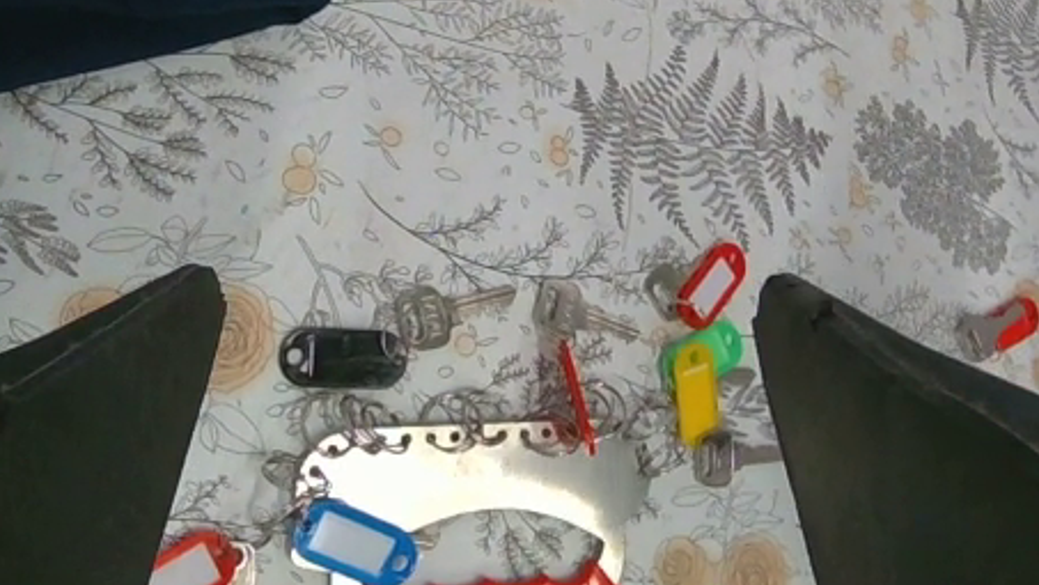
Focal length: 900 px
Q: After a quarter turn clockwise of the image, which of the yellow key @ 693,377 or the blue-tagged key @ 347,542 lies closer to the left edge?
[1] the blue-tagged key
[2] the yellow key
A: 1
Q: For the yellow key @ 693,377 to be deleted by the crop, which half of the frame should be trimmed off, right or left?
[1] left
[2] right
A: 2
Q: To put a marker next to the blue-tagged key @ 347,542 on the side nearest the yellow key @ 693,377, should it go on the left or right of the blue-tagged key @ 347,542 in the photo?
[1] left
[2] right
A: 2
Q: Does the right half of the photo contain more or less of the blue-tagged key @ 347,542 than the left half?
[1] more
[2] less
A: 2
